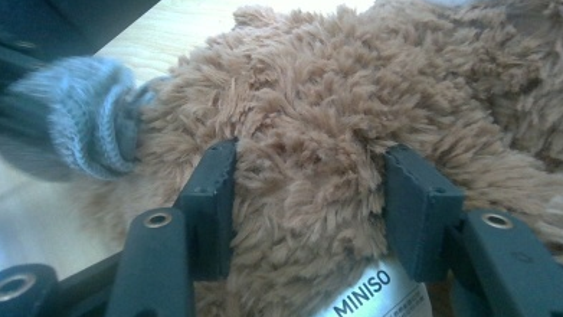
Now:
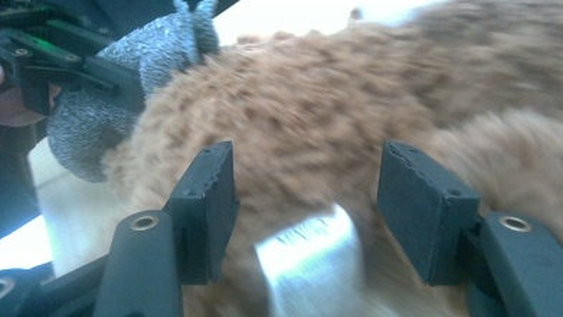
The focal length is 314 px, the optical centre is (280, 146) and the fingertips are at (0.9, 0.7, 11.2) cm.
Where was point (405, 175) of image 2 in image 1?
[394, 173]
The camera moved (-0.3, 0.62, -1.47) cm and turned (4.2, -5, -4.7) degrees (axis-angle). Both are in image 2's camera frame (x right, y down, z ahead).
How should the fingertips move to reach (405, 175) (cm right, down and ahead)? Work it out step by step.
Same point in image 1: (394, 173)
Lens distortion: small
Corrected for the turn = (394, 173) rotated by (-4.2, 5, 4.7) degrees = (424, 209)
Parallax in y = 209 - 175 = 34 px
Pixels from centre = 209 - 146 = 63 px
Depth = (focal length * move down - pixels from centre * move ahead) / parallax = (314 * 0.62 - 63 * (-1.47)) / 34 = (194.68 - (-92.61)) / 34 = 287.29 / 34 = 8.4 cm
Right of the camera = (x - centre x) * depth / focal length = (405 - 280) * 8.4 / 314 = 3.3 cm
Down from the camera = (y - centre y) * depth / focal length = (175 - 146) * 8.4 / 314 = 0.8 cm
From the fingertips = (right, down, depth) - fingertips = (3.3, 0.8, 8.4) - (0.9, 0.7, 11.2) = (2.4, 0.1, -2.8) cm
Would the fingertips close on that exact spot? maybe
